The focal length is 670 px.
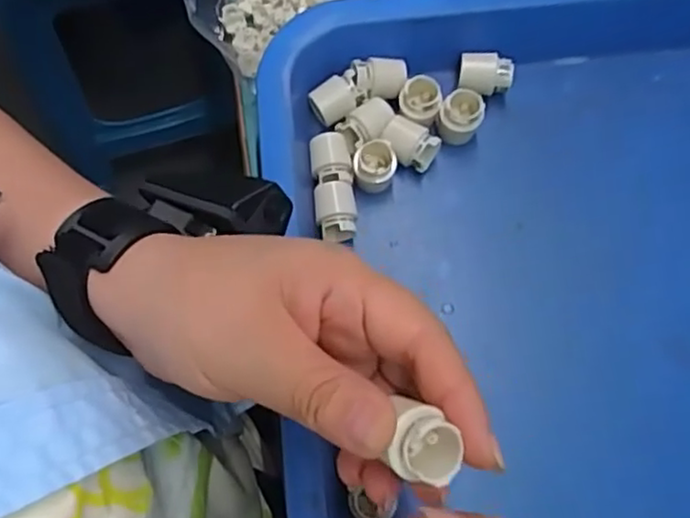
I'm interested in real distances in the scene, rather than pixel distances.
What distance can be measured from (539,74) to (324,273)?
0.228m

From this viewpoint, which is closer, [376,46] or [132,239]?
[132,239]

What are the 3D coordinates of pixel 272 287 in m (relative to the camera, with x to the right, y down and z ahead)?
(-0.023, 0.009, 0.207)

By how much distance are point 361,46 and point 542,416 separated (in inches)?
8.35

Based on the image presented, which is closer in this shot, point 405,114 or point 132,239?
point 132,239

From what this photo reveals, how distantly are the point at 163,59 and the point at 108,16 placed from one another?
93mm

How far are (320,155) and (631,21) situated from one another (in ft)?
0.579

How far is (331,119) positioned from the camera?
13.85 inches

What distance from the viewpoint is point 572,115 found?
14.75 inches

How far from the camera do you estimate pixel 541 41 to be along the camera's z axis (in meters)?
0.366

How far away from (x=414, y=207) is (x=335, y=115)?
64 millimetres

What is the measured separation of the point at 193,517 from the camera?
11.20 inches

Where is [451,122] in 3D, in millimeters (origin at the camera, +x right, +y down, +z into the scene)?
(54, -70, 350)

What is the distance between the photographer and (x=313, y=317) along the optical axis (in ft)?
0.678

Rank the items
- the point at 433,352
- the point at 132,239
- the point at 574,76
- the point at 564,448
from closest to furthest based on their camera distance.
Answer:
the point at 433,352 → the point at 132,239 → the point at 564,448 → the point at 574,76

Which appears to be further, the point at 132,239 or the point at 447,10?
the point at 447,10

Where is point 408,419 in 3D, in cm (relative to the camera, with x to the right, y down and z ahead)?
(1.7, 4.5, 18.7)

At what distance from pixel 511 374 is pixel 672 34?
200mm

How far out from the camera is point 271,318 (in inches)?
8.02

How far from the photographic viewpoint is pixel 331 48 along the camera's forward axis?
346mm

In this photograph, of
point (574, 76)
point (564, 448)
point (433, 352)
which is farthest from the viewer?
point (574, 76)

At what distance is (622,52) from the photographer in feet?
1.243

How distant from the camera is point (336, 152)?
1.127ft
